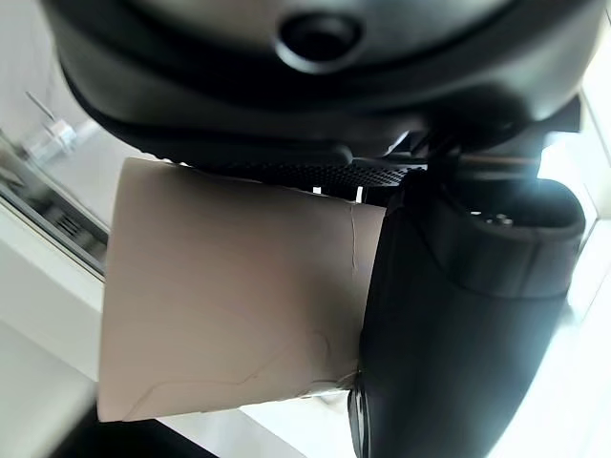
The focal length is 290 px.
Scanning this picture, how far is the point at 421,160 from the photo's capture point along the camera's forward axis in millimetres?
67

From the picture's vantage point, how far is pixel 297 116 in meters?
0.05

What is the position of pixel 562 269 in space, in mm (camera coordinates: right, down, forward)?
(43, 5, 51)

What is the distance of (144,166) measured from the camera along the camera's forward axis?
0.256 feet

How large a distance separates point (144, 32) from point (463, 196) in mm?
61

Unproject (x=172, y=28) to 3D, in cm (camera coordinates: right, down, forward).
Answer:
(-2.3, -3.3, 4.4)

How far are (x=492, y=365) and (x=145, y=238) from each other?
8.6cm

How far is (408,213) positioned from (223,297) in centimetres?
5.4

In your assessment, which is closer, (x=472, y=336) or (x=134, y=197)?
(x=472, y=336)

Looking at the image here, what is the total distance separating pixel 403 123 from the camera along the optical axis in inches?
2.18

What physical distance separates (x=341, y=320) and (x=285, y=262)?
2.4cm

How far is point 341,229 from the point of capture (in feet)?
0.30

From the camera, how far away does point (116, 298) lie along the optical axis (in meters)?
0.07

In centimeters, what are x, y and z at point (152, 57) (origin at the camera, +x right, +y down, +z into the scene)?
(-2.7, -3.0, 4.7)

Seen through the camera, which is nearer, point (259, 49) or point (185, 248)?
point (259, 49)

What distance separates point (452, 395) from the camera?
6.2 centimetres

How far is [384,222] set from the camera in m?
0.07

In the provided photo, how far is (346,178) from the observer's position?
8.4cm

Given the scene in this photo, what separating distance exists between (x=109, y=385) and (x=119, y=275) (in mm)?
27

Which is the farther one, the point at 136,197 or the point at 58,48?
the point at 136,197

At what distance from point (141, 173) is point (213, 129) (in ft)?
0.11
